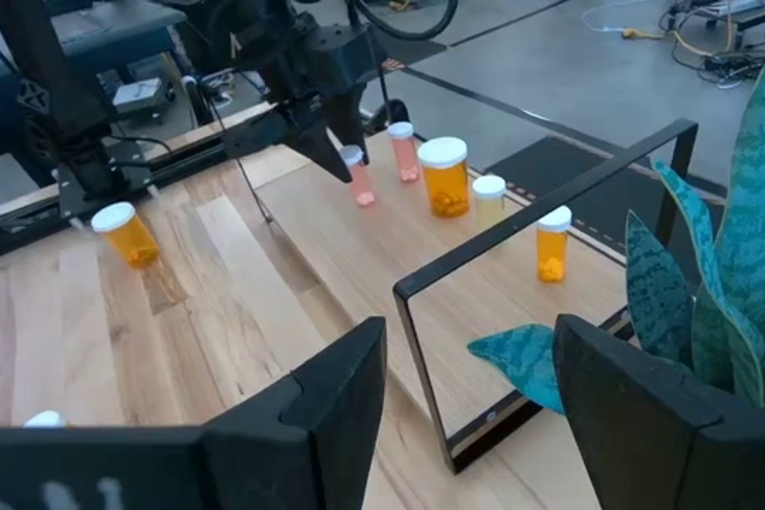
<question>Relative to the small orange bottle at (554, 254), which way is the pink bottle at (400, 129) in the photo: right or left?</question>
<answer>left</answer>
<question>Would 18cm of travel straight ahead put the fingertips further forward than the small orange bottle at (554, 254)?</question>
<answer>nope</answer>
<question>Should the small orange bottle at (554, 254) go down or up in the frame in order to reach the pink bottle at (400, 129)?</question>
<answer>up</answer>
